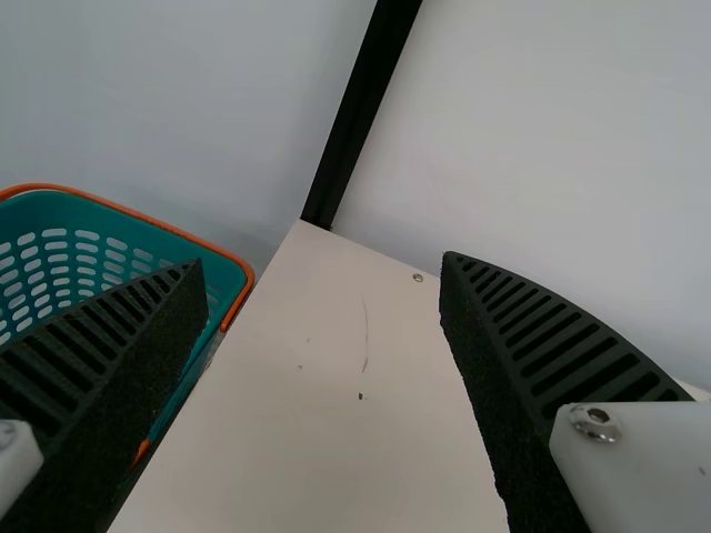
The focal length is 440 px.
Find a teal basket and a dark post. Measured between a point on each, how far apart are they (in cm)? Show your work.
Teal basket: at (132, 217), depth: about 49.0 cm
Dark post: at (362, 111), depth: about 46.7 cm
Difference in the image plane: about 28.4 cm
Depth difference = 49.0 - 46.7 = 2.3 cm
Straight-line distance = sqrt(difference in the image plane^2 + depth difference^2) = sqrt(28.4^2 + 2.3^2) = 28.5 cm
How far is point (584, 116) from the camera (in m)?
0.471
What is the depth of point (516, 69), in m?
0.455
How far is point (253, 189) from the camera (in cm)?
59.0
